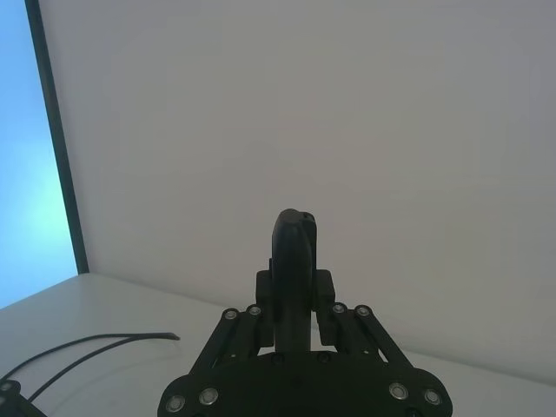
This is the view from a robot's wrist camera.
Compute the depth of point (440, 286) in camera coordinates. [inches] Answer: 18.3 inches
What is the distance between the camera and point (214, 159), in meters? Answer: 0.558 meters
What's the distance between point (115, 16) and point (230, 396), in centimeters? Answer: 65.2 centimeters
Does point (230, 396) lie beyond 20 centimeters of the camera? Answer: nope
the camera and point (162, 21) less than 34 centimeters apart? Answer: nope
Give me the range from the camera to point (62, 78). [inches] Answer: 25.6 inches
